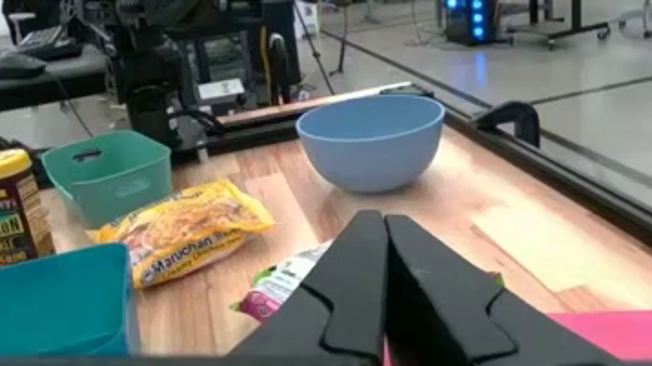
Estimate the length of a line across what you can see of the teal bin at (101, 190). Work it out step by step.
Physical size ≈ 11.6 cm
Opposite edges: (61, 194), (166, 148)
Size in the image = √((166 − 61)² + (194 − 148)²) = 115 px
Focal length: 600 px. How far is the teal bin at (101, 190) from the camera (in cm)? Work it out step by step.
Distance = focal length × physical size ÷ size in the image = 600 × 11.6 ÷ 115 = 60.5 cm
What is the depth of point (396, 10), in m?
5.771
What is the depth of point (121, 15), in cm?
56.5
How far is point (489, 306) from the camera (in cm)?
6.9
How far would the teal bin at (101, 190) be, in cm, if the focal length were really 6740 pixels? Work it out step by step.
Distance = focal length × physical size ÷ size in the image = 6740 × 11.6 ÷ 115 = 679.9 cm
